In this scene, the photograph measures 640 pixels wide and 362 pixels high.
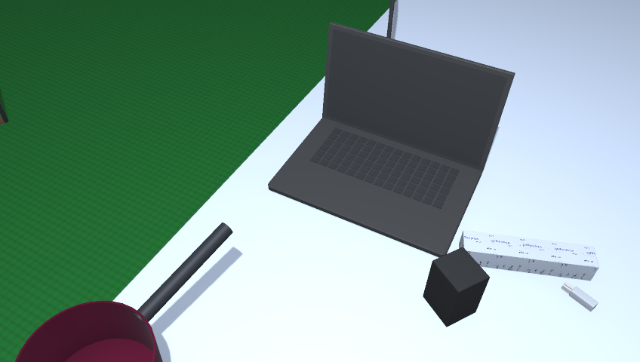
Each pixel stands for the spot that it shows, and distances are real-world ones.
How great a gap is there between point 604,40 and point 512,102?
40.5 cm

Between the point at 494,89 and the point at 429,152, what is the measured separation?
0.190m

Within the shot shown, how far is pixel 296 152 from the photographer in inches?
42.53

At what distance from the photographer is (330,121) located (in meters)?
1.149

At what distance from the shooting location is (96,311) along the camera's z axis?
75.3cm

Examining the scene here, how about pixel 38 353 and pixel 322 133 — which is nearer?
pixel 38 353

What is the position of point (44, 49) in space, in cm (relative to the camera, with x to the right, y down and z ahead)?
(-138.9, -66.5, 280.3)

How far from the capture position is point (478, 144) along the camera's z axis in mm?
1023

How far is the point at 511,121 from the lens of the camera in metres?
1.180

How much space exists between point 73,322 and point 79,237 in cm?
131.6

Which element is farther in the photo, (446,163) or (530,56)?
(530,56)

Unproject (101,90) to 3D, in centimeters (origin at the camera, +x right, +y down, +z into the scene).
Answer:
(-101.2, -42.1, 257.2)

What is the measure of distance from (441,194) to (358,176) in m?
0.155

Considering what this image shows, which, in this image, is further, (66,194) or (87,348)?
(66,194)

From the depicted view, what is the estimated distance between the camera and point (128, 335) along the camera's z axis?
0.794 m

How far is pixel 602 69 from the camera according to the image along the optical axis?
1328 mm

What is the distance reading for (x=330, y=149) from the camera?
1087 millimetres

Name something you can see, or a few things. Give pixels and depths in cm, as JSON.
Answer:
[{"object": "box", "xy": [530, 255], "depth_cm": 88.3}]
